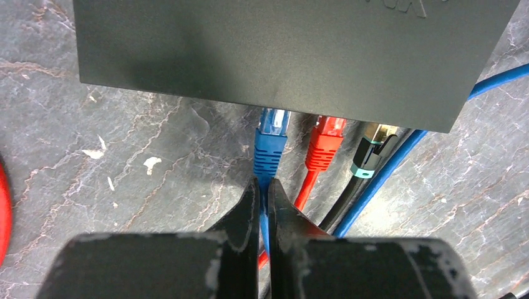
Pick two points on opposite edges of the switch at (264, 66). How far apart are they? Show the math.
True size ~ 15.5 cm
Edge pixels: (78, 66), (483, 66)
Size in pixels = 483 - 78 = 405 px
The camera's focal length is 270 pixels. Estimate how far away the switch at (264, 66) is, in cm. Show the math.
Distance from the camera = focal length * true size / size in pixels = 270 * 15.5 / 405 = 10.3 cm
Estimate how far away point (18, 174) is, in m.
0.120
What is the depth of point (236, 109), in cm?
12.9
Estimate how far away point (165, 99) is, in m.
0.120
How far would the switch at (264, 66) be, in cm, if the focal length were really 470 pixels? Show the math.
Distance from the camera = focal length * true size / size in pixels = 470 * 15.5 / 405 = 18.0 cm
